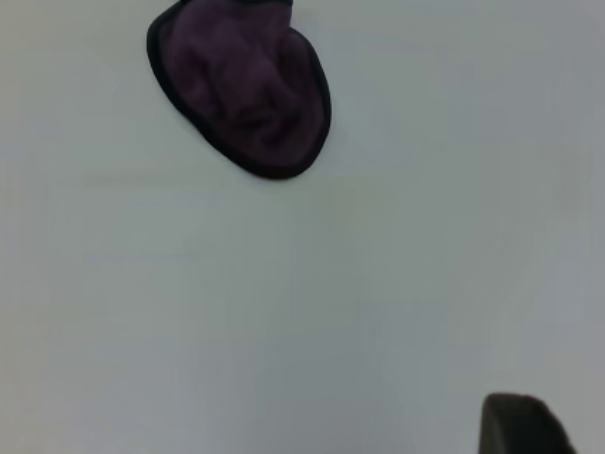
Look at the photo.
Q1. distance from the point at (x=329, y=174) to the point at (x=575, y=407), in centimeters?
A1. Approximately 21cm.

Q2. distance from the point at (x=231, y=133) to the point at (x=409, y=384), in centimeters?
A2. Approximately 20cm.

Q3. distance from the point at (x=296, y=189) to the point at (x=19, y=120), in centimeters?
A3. Approximately 19cm.

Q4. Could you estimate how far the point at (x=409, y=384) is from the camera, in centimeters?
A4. It's about 51cm away.

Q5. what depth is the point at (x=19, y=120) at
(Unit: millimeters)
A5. About 574mm from the camera.

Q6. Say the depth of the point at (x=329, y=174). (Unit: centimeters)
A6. Roughly 59cm.

